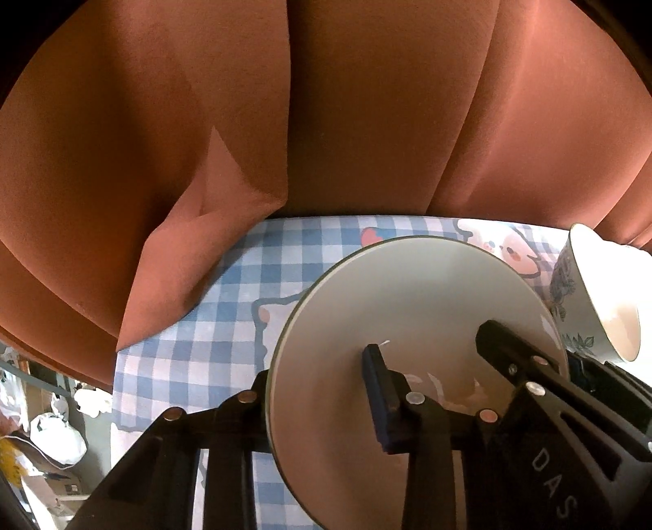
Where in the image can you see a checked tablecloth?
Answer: (196, 351)
